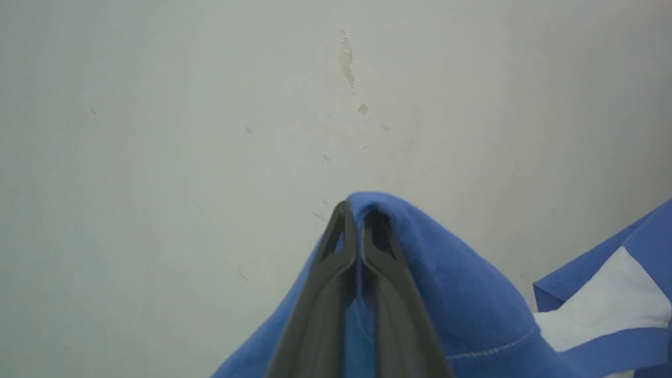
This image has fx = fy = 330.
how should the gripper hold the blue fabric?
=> pinch a fold of it firmly between the fingertips and move slowly so it doesn't slip.
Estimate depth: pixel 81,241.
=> 0.460 metres
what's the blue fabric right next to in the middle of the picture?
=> it's right up against the dark gripper fingers.
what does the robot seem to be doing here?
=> picking up or moving some fabric
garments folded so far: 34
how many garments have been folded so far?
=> 34 garments
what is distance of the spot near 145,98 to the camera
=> 0.454 metres
